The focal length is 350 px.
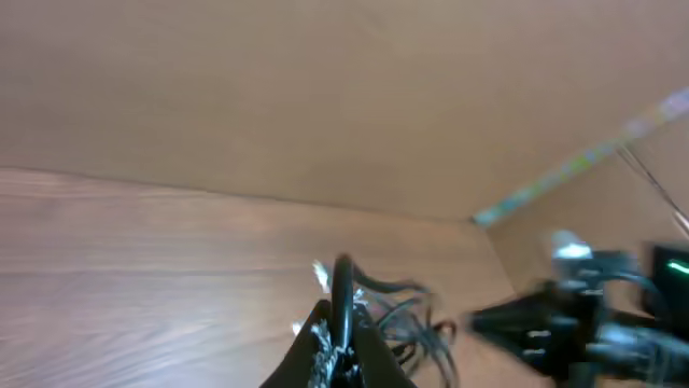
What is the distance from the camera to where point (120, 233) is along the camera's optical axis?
1.817 feet

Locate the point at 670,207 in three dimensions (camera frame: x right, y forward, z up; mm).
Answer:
(725, 774, -29)

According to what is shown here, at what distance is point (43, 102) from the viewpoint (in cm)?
45.3

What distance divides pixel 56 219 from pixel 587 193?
3.762 feet

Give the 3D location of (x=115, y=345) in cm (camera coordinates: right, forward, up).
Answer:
(-31.4, 47.2, -20.6)

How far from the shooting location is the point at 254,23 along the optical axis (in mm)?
431

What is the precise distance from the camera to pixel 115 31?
40.2 cm

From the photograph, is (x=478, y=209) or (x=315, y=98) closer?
(x=315, y=98)

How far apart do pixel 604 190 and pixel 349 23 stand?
814mm

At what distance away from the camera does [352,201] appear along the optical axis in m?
0.85

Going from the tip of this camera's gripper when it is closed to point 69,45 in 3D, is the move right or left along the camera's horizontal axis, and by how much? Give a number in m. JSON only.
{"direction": "left", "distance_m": 0.321}

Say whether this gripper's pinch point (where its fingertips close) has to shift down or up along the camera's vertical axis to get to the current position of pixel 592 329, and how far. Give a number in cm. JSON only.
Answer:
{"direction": "down", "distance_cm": 8.1}

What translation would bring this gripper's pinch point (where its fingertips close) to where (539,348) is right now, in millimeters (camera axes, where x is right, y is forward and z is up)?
(173, 212, -103)

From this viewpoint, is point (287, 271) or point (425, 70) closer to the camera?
point (425, 70)

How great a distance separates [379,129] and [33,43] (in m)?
0.49

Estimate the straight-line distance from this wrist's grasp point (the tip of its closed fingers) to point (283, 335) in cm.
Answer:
56.1

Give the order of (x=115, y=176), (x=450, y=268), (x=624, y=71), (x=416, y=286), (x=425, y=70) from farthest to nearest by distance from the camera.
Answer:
(x=450, y=268) > (x=416, y=286) > (x=624, y=71) > (x=115, y=176) > (x=425, y=70)

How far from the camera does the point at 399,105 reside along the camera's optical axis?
0.61 metres

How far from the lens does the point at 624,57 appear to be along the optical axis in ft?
2.05

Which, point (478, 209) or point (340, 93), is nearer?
point (340, 93)

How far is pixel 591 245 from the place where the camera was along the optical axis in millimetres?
897

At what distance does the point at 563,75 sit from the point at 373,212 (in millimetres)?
502

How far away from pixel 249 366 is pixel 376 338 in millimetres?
558

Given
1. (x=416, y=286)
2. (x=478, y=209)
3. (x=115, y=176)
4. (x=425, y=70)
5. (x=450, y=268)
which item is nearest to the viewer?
(x=425, y=70)

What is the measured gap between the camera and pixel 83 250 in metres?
0.51

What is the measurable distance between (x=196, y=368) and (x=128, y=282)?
0.16 meters

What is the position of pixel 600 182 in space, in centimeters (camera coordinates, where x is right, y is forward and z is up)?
(66.0, 89.9, 3.1)
